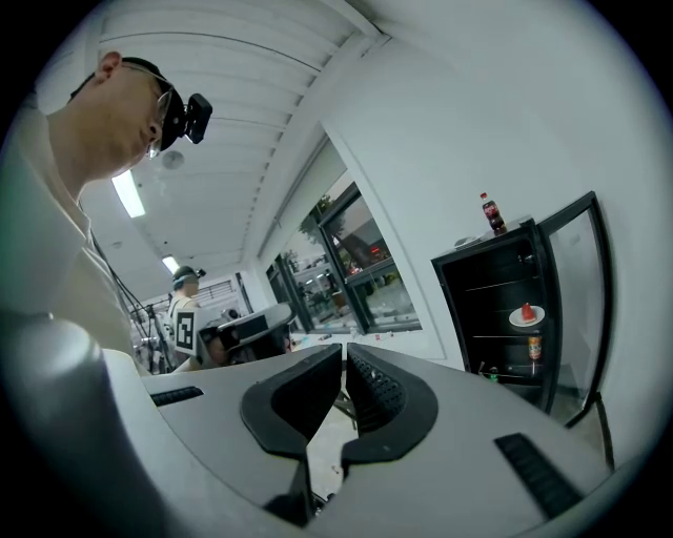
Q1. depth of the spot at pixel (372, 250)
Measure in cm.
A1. About 153.6 cm from the camera.

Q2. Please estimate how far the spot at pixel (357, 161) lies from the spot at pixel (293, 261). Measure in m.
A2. ~1.950 m

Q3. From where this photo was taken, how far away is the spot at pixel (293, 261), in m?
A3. I'd estimate 2.621 m.

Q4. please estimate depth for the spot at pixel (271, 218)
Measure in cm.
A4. 246.5 cm from the camera.

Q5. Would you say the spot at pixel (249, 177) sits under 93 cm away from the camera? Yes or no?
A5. No

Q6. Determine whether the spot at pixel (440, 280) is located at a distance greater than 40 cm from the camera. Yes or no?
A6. Yes

